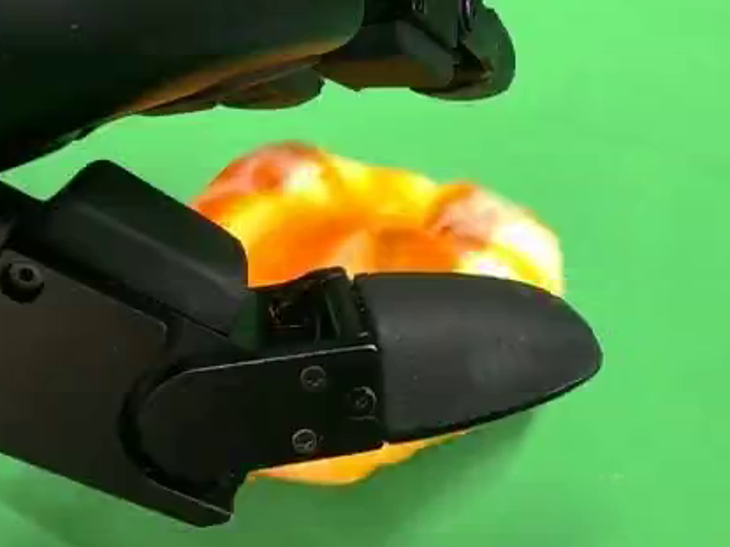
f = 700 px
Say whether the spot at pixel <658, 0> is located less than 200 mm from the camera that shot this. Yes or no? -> no
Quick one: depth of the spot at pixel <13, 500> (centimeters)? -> 17.8 cm
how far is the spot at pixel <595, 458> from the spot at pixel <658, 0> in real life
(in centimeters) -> 29.3 cm
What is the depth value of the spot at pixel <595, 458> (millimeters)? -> 173 mm
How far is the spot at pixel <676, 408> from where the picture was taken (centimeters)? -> 18.3 cm
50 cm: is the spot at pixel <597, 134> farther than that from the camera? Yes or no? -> no
